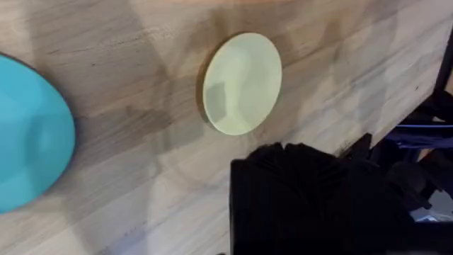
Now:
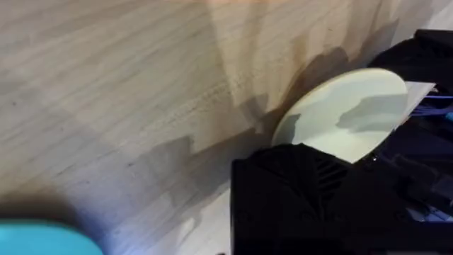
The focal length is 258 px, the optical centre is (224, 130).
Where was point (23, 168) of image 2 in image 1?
[31, 41]
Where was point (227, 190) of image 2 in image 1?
[176, 122]
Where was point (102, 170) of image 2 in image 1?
[75, 61]
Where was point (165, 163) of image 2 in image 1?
[119, 74]
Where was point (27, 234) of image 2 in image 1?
[28, 76]
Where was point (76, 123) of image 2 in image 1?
[61, 23]
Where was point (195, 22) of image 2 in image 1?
out of view
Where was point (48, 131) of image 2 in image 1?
[46, 23]
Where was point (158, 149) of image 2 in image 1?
[112, 60]
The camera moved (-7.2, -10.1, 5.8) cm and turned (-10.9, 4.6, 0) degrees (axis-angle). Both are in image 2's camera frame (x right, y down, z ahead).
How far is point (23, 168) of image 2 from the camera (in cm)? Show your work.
In image 1: (31, 41)
Lens distortion: small
With the camera's turn undone = (31, 41) rotated by (10.9, -4.6, 0) degrees = (-25, -28)
Shift in y = -28 − 168 = -196 px
Pixels from centre = -28 − 130 = -158 px
Depth = (focal length × move down − pixels from centre × move ahead) / shift = (258 × (-10.1) − (-158) × 5.8) / (-196) = (-2605.8 − (-916.4)) / (-196) = -1689.4 / (-196) = 8.6 cm
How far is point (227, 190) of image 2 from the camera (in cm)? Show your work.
In image 1: (176, 122)
Lens distortion: small
With the camera's turn undone = (176, 122) rotated by (10.9, -4.6, 0) degrees = (153, 71)
Shift in y = 71 − 190 = -119 px
Pixels from centre = 71 − 130 = -59 px
Depth = (focal length × move down − pixels from centre × move ahead) / shift = (258 × (-10.1) − (-59) × 5.8) / (-119) = (-2605.8 − (-342.2)) / (-119) = -2263.6 / (-119) = 19.0 cm
